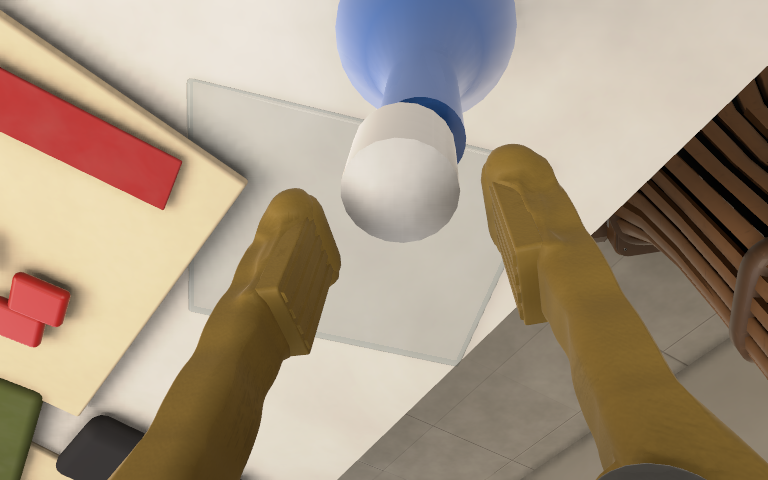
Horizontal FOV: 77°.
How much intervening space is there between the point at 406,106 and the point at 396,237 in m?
0.038

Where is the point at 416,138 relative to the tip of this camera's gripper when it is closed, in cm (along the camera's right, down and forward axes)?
(0.2, -1.9, -1.4)

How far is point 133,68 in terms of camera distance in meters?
0.485

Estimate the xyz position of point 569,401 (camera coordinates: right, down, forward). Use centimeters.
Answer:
(69.8, 60.8, 183.2)

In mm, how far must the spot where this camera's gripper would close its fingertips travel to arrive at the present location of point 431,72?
65

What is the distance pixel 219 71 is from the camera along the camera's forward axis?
1.577ft

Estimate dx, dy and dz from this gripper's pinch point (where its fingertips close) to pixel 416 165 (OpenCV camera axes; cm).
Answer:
(0.2, -1.2, -1.5)

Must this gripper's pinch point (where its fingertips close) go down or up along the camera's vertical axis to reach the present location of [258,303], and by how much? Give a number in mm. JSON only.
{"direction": "down", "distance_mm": 20}

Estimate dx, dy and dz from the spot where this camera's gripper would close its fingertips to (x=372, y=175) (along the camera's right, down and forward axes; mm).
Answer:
(-9, -10, -13)

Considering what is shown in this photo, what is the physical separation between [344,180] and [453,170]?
0.029 m

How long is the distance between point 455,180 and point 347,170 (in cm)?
2.8

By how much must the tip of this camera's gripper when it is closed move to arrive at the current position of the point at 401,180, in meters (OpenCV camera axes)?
(-0.002, -0.008, -0.015)

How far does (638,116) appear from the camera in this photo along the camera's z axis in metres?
0.478

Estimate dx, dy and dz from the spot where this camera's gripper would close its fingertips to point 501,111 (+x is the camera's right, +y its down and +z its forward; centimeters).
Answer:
(11.1, -12.1, 34.9)

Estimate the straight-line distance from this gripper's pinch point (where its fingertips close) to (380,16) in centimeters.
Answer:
14.3

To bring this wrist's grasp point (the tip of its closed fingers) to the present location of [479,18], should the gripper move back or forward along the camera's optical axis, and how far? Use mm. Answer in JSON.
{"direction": "forward", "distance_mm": 104}

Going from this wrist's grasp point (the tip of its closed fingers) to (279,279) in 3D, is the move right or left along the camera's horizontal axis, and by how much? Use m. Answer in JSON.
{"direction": "left", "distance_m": 0.029}

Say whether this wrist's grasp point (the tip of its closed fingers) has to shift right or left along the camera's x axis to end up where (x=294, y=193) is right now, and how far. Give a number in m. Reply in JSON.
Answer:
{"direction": "left", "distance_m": 0.030}

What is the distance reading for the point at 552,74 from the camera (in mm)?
461

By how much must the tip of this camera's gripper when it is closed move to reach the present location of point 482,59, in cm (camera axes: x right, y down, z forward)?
(4.4, -8.5, 11.2)
